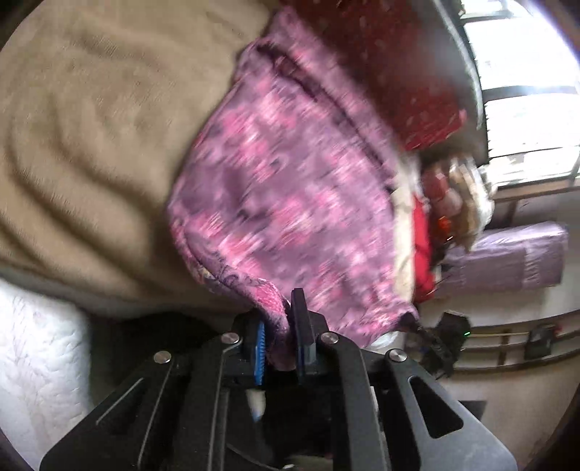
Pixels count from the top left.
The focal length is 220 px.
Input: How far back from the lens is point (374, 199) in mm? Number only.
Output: 374
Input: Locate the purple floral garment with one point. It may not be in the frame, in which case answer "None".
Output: (290, 203)
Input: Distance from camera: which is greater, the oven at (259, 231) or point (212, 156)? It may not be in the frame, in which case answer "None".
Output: None
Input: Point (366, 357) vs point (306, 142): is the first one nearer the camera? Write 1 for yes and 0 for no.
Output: 1
